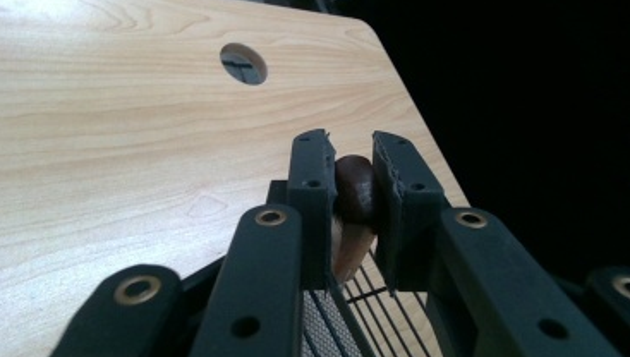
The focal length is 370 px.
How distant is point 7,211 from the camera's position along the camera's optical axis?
0.683ft

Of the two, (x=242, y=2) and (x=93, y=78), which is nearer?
(x=93, y=78)

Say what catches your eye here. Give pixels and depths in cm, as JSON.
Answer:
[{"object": "brown handle", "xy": [354, 193], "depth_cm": 10.2}]

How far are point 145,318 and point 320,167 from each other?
0.051m

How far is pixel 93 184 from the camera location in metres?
0.238

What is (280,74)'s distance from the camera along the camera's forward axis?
1.253 feet

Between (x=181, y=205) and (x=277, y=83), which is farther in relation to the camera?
(x=277, y=83)

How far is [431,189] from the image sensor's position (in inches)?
3.23

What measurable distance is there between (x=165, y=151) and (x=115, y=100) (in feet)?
0.167

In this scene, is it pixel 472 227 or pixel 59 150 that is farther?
pixel 59 150

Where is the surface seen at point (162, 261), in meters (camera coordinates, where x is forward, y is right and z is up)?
(0.241, -0.097, -0.053)

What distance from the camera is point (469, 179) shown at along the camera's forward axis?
1.073 metres

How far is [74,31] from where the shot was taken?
27.6 centimetres

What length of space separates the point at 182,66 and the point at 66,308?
202 millimetres

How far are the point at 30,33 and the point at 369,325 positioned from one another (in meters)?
0.327

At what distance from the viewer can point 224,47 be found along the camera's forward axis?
356 mm

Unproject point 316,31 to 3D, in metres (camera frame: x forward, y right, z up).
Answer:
(0.454, 0.002, 0.181)

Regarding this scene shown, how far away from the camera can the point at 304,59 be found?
417 mm
